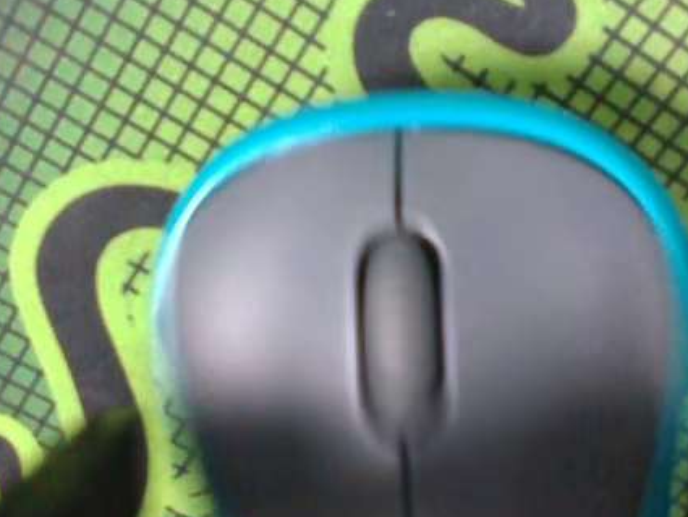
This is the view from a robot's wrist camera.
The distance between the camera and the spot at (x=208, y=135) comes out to 13.1 cm.
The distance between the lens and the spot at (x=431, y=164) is 11.1 cm.
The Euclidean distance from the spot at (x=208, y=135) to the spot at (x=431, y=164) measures 3.5 cm.
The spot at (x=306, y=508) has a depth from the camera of 11.2 cm.
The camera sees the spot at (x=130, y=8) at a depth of 12.6 cm.
